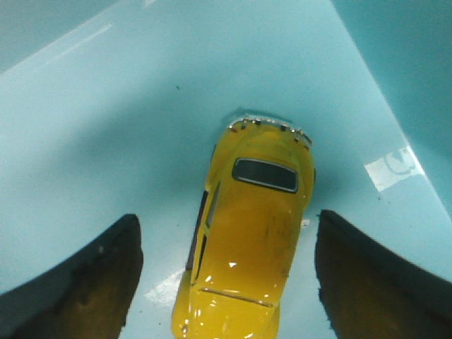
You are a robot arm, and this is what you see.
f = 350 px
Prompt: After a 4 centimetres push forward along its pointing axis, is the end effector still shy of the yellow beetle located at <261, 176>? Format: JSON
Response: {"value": false}

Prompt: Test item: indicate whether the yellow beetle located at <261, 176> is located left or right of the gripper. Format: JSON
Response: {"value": "right"}

